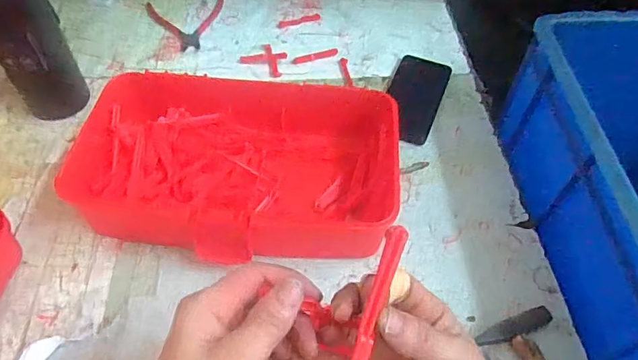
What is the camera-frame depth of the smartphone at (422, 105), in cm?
68.0
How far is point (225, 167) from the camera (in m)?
0.515
